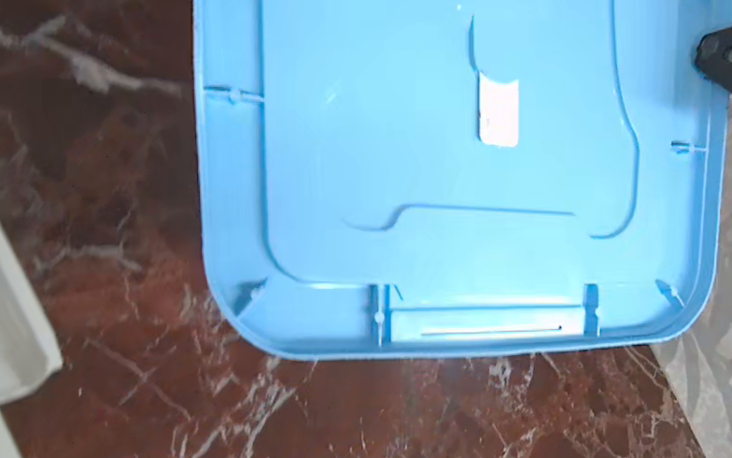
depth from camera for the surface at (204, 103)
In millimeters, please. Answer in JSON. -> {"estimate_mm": 246}
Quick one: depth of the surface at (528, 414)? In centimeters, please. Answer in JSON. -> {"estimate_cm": 48.8}
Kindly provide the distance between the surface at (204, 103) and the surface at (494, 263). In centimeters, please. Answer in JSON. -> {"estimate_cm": 13.0}
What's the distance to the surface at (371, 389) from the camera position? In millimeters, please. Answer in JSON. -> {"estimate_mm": 428}
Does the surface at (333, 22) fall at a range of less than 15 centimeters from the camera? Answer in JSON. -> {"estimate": false}
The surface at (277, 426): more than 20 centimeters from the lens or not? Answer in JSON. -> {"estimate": true}
